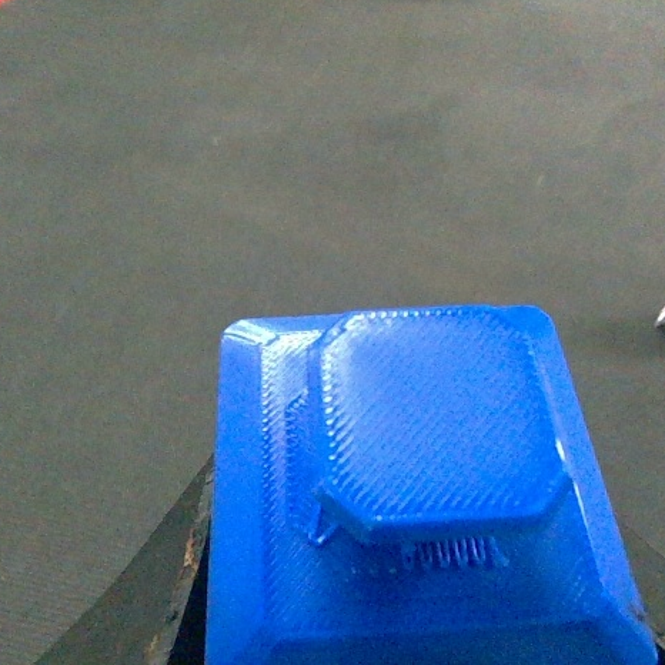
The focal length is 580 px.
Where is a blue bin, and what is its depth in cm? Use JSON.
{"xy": [414, 514], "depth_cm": 5.5}
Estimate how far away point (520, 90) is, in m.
0.633
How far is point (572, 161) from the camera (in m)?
0.531
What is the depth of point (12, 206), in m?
0.451
